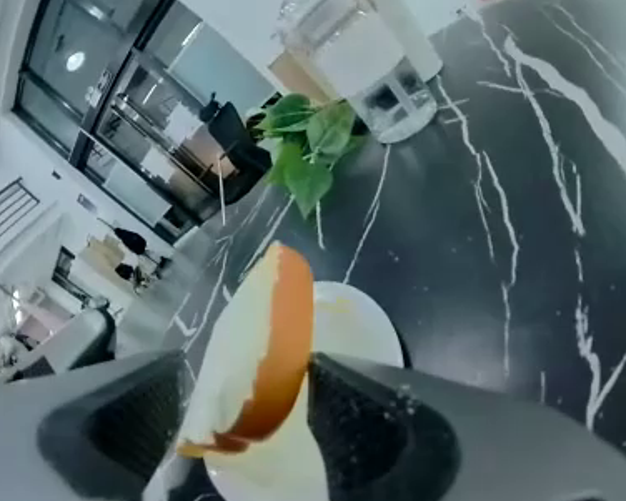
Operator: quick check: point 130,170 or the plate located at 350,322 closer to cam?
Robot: Should be the plate located at 350,322.
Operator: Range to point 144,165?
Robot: Its depth is about 314 centimeters.
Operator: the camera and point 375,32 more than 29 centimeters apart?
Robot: No
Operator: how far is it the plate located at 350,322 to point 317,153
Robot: Just about 23 centimeters.
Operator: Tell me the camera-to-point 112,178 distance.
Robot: Point 112,178 sits about 320 centimeters away.
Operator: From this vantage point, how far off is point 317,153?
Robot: Its depth is about 32 centimeters.
